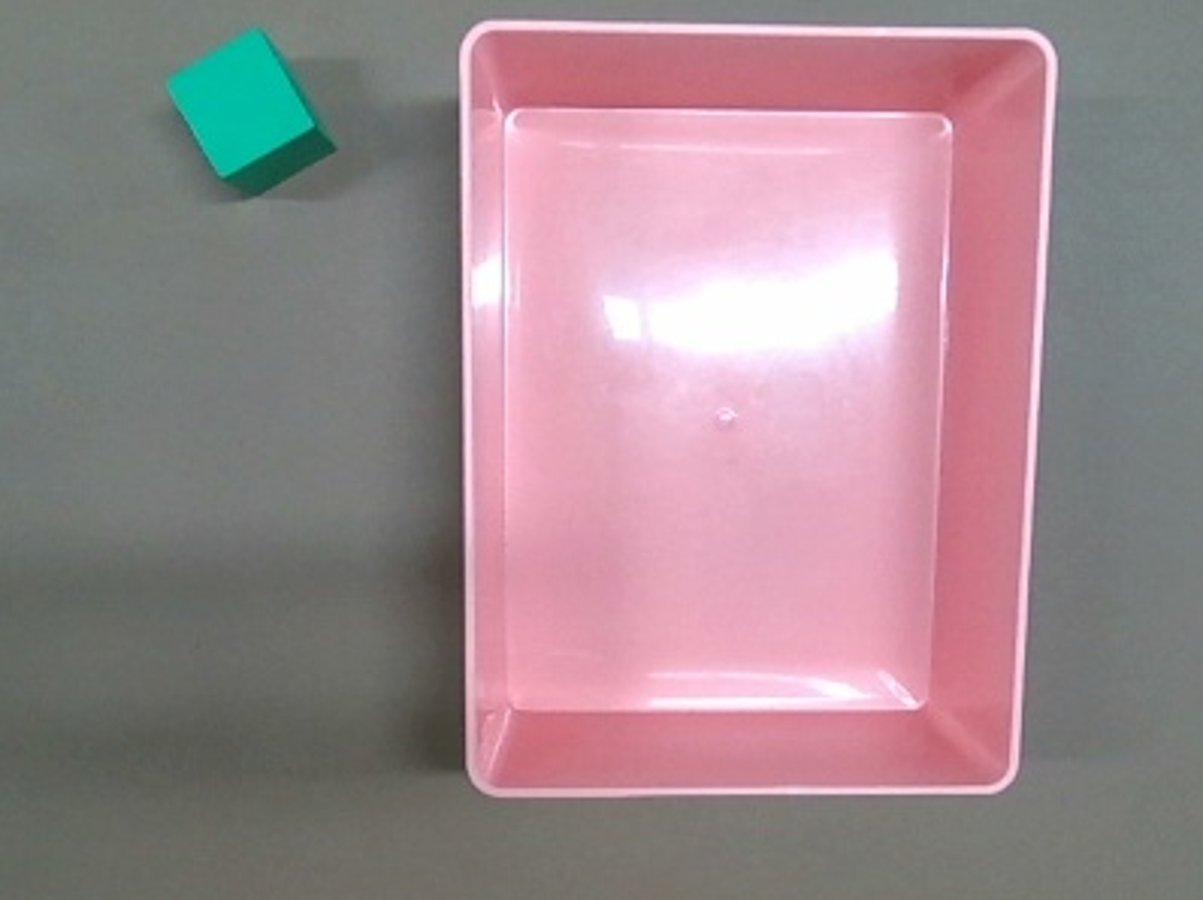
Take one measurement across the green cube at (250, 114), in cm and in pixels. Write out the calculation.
True size ≈ 4.9 cm
Opposite edges: (201, 143), (298, 87)
Apparent size = √((298 − 201)² + (143 − 87)²) = 112 px
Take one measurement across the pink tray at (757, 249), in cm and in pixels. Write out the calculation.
True size ≈ 32.0 cm
Opposite edges: (758, 28), (758, 789)
Apparent size = 789 − 28 = 761 px
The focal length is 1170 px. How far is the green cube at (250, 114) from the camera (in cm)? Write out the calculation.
Distance = focal length × true size ÷ apparent size = 1170 × 4.9 ÷ 112 = 51.2 cm
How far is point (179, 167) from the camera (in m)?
0.557
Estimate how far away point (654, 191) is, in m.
0.562
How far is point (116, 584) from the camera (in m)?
0.586
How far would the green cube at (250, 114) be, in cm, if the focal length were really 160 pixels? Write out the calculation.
Distance = focal length × true size ÷ apparent size = 160 × 4.9 ÷ 112 = 7.0 cm
